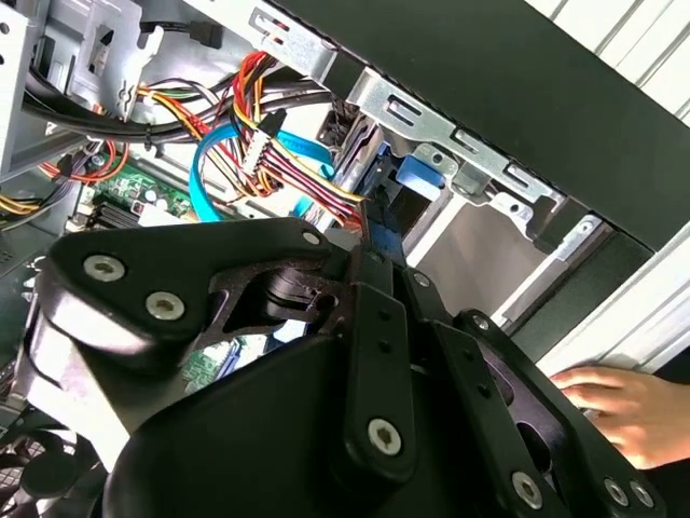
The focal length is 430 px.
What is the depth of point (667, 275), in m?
0.354
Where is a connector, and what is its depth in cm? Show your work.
Pixel: (207, 32)
Edge pixels: (189, 29), (222, 38)
Size in the image = √((222 - 189)² + (38 - 29)²) = 34 px
True size ≈ 2.1 cm
Distance = focal length · true size / size in the image = 430 · 2.1 / 34 = 26.6 cm
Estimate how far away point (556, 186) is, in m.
0.141
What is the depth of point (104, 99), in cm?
24.0
